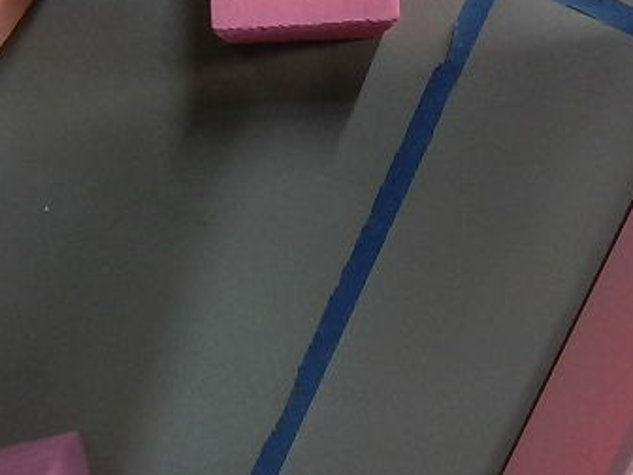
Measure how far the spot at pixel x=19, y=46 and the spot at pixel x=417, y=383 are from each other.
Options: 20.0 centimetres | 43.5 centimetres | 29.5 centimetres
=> 20.0 centimetres
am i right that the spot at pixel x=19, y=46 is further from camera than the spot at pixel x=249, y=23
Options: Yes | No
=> Yes
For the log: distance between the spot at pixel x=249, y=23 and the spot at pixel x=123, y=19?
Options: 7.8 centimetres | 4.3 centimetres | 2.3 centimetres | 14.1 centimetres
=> 7.8 centimetres
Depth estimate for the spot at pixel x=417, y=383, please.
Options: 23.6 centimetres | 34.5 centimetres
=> 34.5 centimetres
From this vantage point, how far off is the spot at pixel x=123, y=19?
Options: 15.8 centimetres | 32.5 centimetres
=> 32.5 centimetres
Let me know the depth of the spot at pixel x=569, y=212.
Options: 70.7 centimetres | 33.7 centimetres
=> 33.7 centimetres
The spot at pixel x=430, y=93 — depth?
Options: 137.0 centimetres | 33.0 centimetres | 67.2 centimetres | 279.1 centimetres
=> 33.0 centimetres
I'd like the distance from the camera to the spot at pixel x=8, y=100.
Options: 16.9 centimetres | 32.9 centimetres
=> 32.9 centimetres
